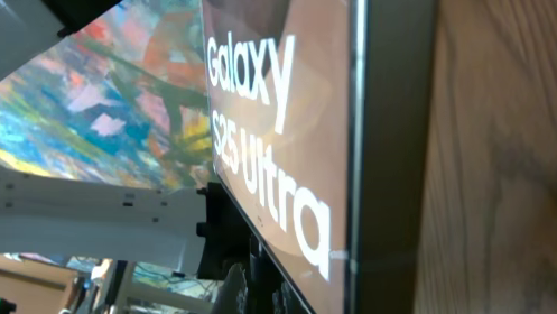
Operator: Depth of the spot at pixel column 77, row 250 from the viewer? (Unit: metres)
Robot: 0.279 m from the camera.
Operator: Depth of the spot at pixel column 73, row 208 from the viewer? (Unit: metres)
Robot: 0.271 m from the camera.
Operator: Depth of the spot at pixel column 67, row 116 from the viewer? (Unit: metres)
Robot: 1.206 m from the camera.
Operator: Depth of the spot at pixel column 460, row 168 from the viewer? (Unit: metres)
Robot: 0.332 m from the camera.
